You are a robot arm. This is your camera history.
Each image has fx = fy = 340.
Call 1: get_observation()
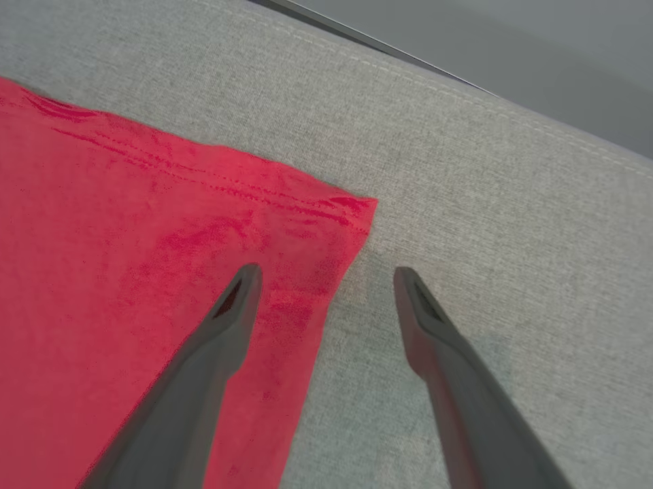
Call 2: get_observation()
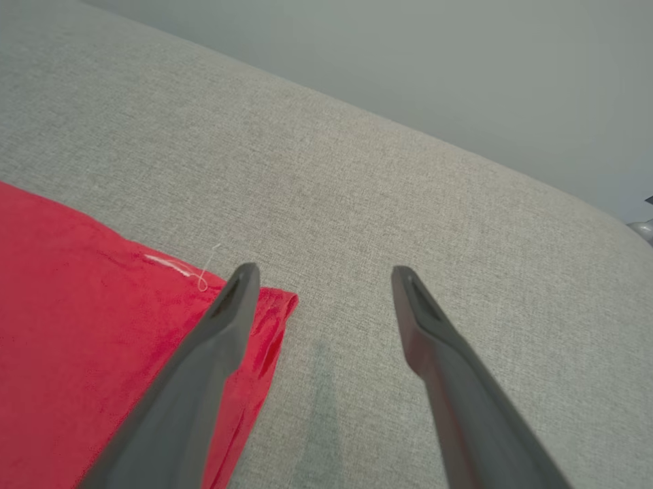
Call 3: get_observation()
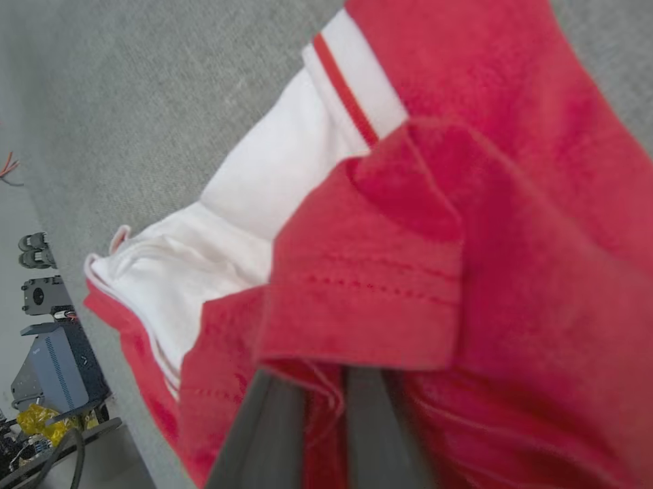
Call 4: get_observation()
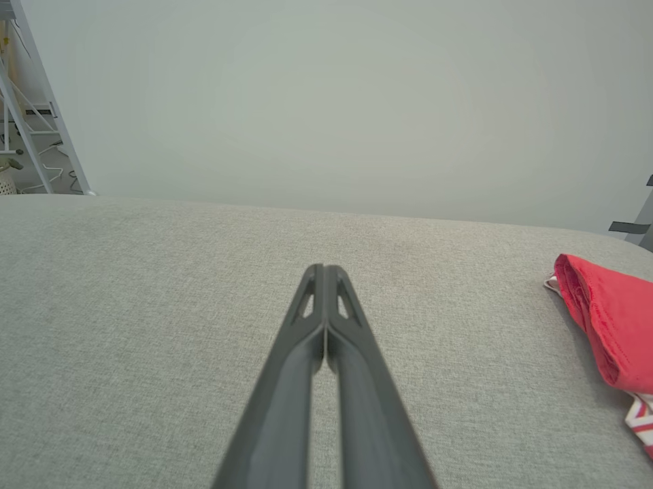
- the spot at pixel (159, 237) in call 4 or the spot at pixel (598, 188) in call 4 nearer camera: the spot at pixel (159, 237) in call 4
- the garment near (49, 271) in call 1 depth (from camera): 135 mm
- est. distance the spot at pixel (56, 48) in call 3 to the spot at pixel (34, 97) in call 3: 32 mm
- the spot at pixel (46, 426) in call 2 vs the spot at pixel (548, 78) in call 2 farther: the spot at pixel (548, 78) in call 2
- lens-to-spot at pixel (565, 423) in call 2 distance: 206 mm
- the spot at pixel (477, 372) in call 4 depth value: 247 mm
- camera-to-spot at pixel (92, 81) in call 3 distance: 152 mm
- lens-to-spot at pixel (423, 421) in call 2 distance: 185 mm
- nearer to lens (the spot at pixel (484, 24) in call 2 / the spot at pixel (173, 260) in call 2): the spot at pixel (173, 260) in call 2
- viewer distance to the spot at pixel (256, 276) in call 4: 333 mm
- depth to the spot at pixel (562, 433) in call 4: 213 mm
